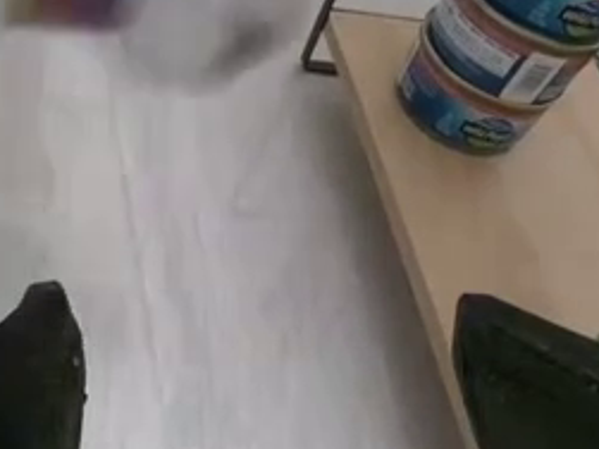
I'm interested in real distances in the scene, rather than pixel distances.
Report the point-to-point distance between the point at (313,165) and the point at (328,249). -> I'd say 6.2 cm.
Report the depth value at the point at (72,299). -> I'd say 36.0 cm.
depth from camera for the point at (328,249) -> Close to 43.3 cm.
